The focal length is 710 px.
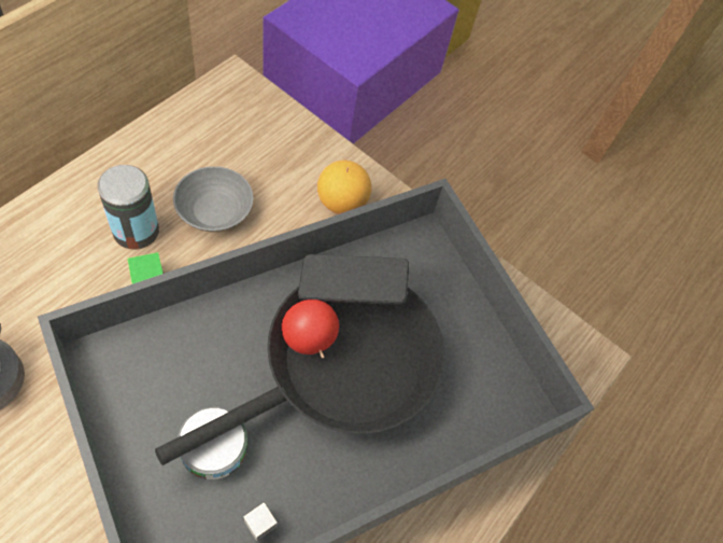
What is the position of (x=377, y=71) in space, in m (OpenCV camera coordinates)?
(0.046, -0.588, 2.101)

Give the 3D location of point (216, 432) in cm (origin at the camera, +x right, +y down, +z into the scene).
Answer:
(-17.5, 19.4, 86.7)

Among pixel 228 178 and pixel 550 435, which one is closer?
pixel 550 435

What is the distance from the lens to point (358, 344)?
1007 millimetres

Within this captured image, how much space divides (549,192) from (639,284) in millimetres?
409

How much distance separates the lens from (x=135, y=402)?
0.93 m

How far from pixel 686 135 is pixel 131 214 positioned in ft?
7.13

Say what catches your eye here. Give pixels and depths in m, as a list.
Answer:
- cube [260, 521]: 0.851 m
- can [216, 450]: 0.880 m
- pan [350, 376]: 0.982 m

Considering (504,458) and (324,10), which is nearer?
(504,458)

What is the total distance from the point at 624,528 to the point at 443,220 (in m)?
1.13

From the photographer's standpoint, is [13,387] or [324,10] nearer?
[13,387]

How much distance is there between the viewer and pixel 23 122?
1164mm

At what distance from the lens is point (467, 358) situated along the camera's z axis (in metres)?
1.02

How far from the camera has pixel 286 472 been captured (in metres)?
0.91

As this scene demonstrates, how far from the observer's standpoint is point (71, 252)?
3.389 feet

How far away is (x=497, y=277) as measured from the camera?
1022mm

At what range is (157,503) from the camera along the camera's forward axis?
87.5 centimetres

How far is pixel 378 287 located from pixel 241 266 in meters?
0.20
